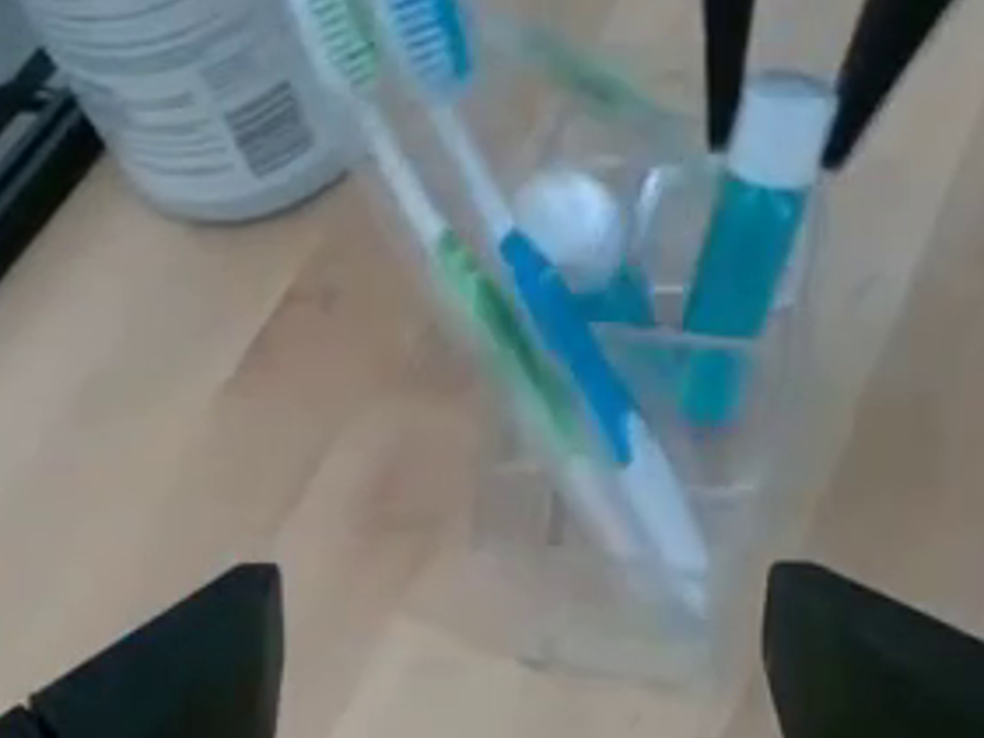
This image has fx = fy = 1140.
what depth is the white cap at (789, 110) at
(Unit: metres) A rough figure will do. Approximately 0.25 m
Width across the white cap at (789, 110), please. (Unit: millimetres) Approximately 19 mm
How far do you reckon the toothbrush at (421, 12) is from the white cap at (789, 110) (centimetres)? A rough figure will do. Approximately 8 cm
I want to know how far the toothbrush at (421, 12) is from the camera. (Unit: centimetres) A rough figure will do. Approximately 23 cm
